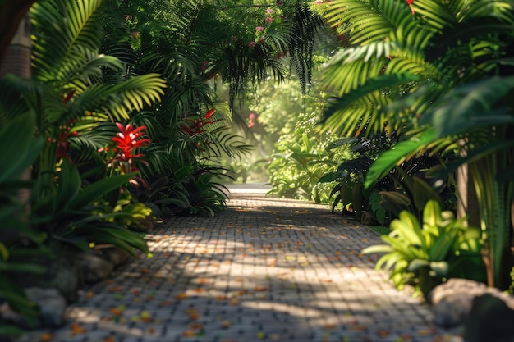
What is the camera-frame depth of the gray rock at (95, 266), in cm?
577.0
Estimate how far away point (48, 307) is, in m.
4.551
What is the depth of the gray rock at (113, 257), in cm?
627.0
